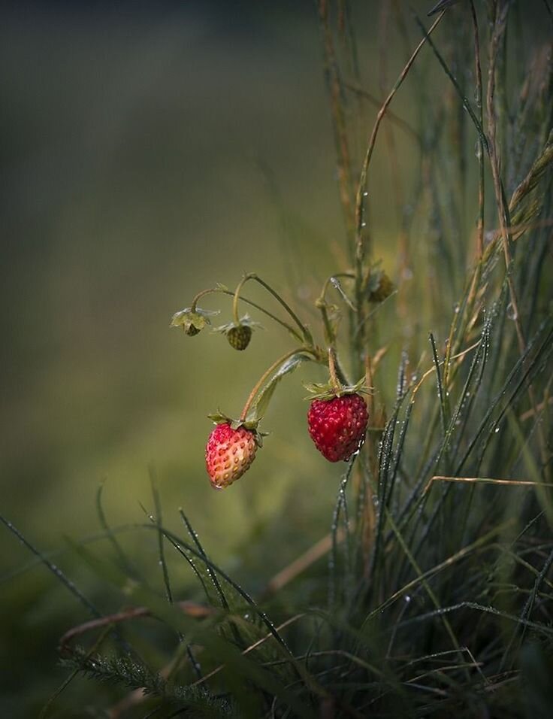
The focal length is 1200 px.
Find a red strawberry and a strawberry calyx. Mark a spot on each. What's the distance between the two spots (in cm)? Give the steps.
Red strawberry: pixel (338, 426), depth ≈ 25.6 cm
Strawberry calyx: pixel (334, 389), depth ≈ 26.0 cm
Offset in the image plane ≈ 0.8 cm
Depth offset = 26.0 - 25.6 = 0.4 cm
Straight-line distance = sqrt(offset in the image plane^2 + depth offset^2) = sqrt(0.8^2 + 0.4^2) = 0.9 cm
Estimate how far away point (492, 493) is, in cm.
30.5
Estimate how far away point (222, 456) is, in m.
0.259
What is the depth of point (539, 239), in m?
0.296
